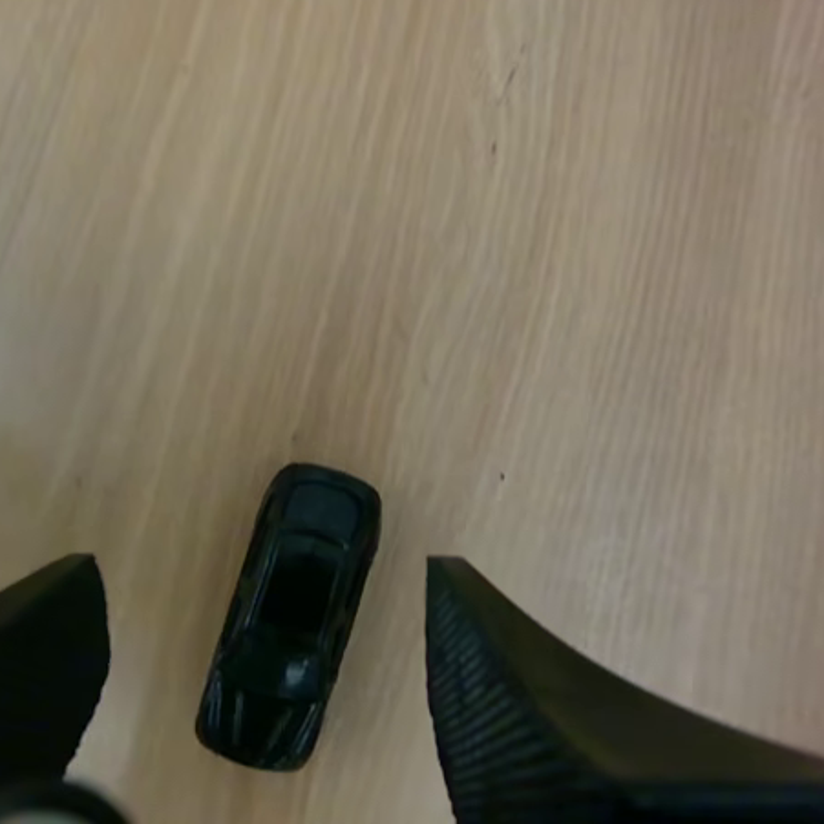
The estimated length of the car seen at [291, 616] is 6.7 cm.
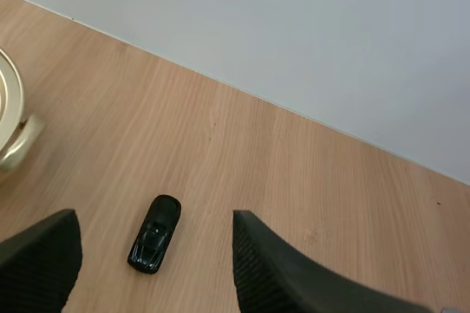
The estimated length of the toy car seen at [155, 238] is 6.8 cm.
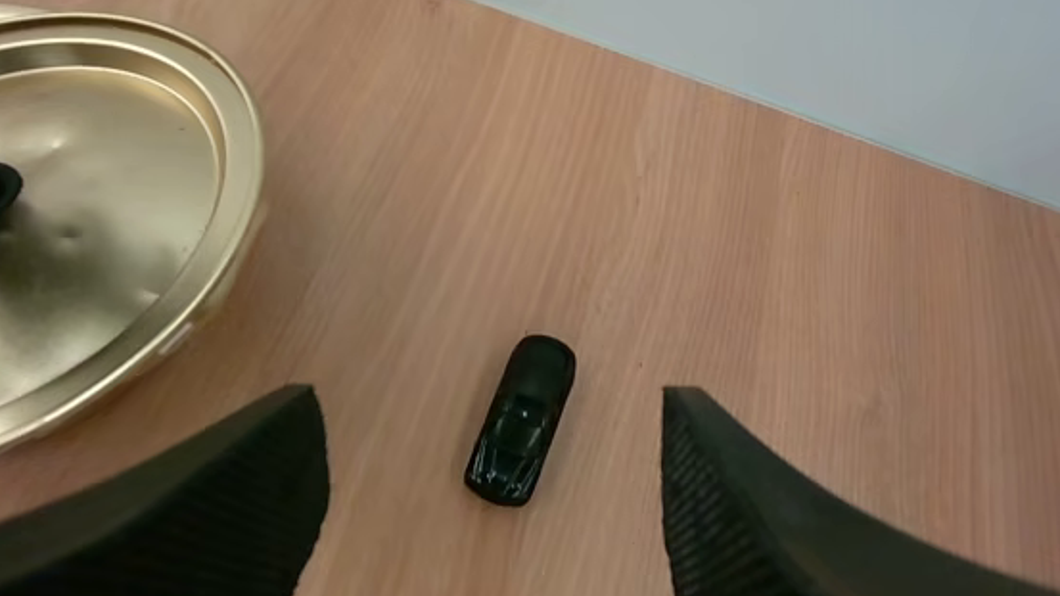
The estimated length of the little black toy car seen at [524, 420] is 6.7 cm.
